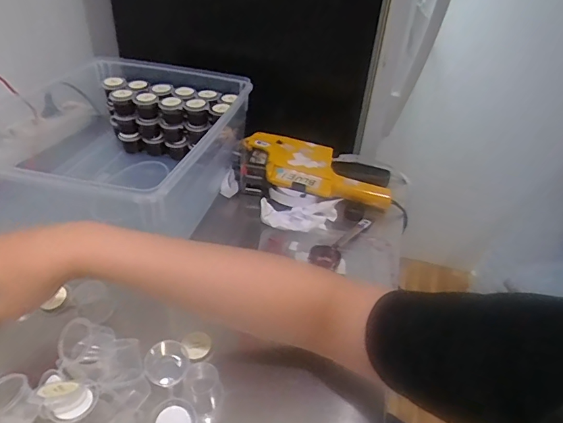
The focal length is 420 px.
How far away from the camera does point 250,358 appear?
0.424 m

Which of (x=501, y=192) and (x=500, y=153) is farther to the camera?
(x=501, y=192)

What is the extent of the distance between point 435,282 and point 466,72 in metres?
0.855

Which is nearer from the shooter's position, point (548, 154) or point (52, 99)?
point (52, 99)

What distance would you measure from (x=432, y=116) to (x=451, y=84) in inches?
7.18

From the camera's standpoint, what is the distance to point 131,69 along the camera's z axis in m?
0.695

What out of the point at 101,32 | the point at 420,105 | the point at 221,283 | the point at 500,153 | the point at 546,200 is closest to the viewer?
the point at 221,283

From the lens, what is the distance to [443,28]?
69.6 cm

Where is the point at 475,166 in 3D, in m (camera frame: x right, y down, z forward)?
(0.615, -0.142, 1.335)

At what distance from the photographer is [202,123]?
0.651 metres

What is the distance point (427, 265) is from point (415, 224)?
159mm

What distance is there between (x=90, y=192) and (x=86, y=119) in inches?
15.30

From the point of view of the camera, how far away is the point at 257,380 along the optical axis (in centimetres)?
40.8

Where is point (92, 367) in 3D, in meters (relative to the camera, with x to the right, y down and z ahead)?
(-0.166, 0.137, 0.370)

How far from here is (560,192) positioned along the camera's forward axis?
131.3 cm

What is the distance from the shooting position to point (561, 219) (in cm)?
143.2

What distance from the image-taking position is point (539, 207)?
139.8 cm

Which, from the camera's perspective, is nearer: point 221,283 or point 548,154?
point 221,283

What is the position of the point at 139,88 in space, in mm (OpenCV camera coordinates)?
(-229, -198, 678)

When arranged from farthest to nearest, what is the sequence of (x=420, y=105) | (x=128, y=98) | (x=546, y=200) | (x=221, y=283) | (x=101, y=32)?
(x=546, y=200), (x=420, y=105), (x=101, y=32), (x=128, y=98), (x=221, y=283)

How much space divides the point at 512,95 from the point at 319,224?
653 millimetres

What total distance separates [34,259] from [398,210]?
46.5cm

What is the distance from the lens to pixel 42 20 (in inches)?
30.77
